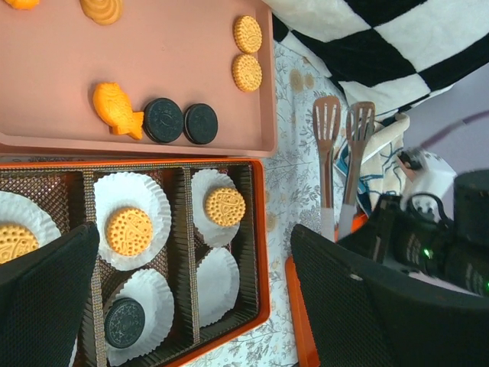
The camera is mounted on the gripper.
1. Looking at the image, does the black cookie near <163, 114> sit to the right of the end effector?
no
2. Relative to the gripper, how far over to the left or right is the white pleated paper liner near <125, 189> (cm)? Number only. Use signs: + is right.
-7.2
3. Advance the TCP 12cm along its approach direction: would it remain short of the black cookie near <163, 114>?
yes
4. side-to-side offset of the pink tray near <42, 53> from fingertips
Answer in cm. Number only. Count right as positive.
-13.2
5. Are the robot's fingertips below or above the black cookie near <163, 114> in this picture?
below
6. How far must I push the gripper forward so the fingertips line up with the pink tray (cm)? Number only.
18.3
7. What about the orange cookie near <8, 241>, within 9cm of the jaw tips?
no
